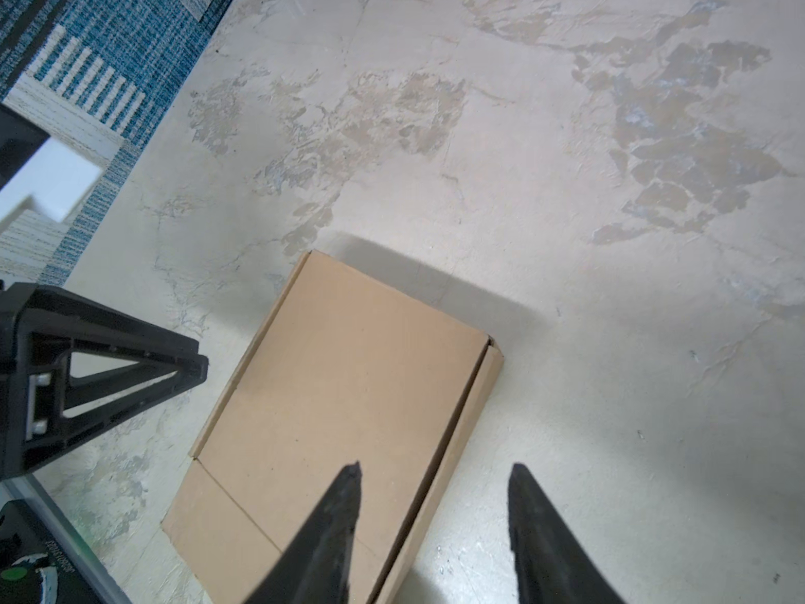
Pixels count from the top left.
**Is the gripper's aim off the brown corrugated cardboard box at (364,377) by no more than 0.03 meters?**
No.

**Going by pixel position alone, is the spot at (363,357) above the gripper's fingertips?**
Yes.

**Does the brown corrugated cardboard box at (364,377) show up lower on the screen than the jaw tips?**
No.

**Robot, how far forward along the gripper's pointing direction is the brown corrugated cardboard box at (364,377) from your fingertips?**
The brown corrugated cardboard box at (364,377) is 104 millimeters ahead.

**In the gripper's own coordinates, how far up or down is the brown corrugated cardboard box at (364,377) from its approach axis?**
The up/down move of the end effector in its own frame that lines it up with the brown corrugated cardboard box at (364,377) is 50 millimeters down.

